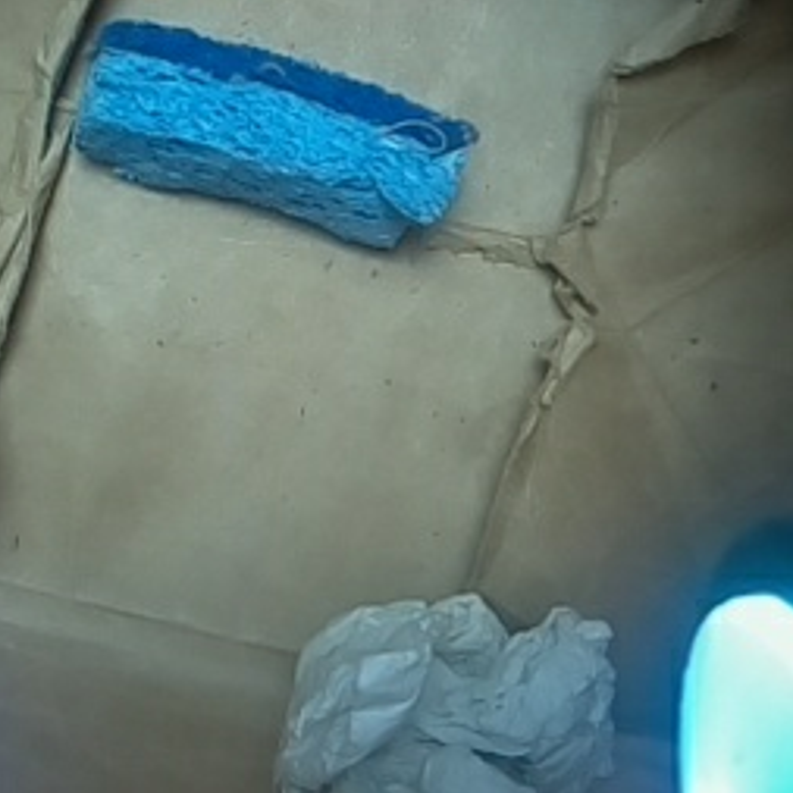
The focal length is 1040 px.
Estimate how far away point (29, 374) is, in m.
0.20
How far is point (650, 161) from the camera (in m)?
0.19
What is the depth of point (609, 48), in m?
0.20
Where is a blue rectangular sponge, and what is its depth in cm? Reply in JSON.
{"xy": [274, 130], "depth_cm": 17.6}
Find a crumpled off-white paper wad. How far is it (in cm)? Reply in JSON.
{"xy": [452, 763], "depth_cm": 14.6}
